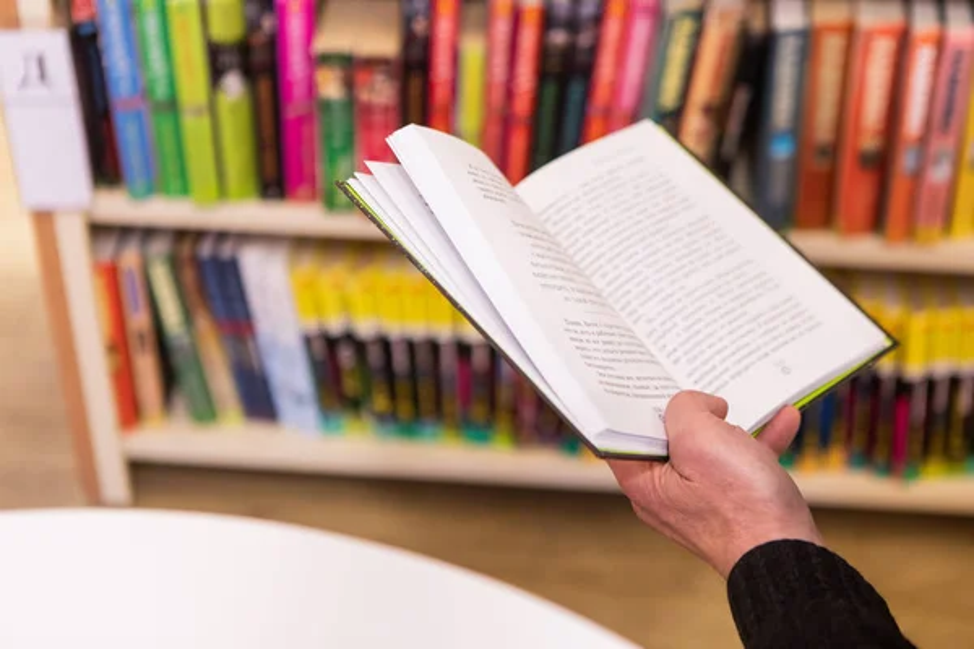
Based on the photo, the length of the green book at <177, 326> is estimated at 0.2 metres.
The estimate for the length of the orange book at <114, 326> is 0.2 metres.
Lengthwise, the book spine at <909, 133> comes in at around 0.2 metres.
